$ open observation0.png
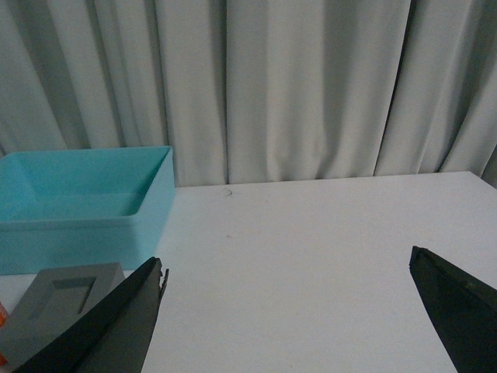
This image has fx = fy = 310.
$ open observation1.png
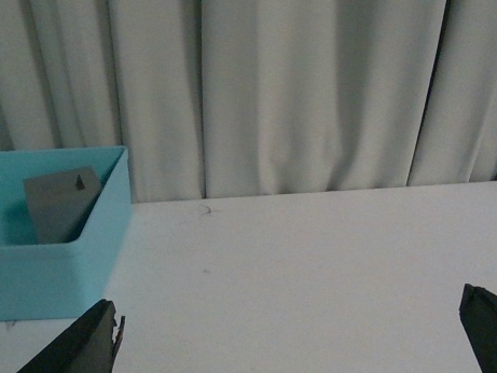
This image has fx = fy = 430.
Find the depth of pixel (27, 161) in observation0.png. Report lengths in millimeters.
Along the camera's viewing axis, pixel (27, 161) in observation0.png is 594 mm out.
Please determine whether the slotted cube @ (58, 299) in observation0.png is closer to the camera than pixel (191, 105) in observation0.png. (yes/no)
Yes.
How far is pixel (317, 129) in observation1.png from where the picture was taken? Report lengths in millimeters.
The distance from the camera to pixel (317, 129) in observation1.png is 640 mm.
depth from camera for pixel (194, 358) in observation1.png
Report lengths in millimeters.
Along the camera's viewing axis, pixel (194, 358) in observation1.png is 406 mm out.
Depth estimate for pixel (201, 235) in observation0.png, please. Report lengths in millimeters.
Along the camera's viewing axis, pixel (201, 235) in observation0.png is 530 mm out.
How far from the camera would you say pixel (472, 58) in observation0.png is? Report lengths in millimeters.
Looking through the camera, pixel (472, 58) in observation0.png is about 577 mm away.
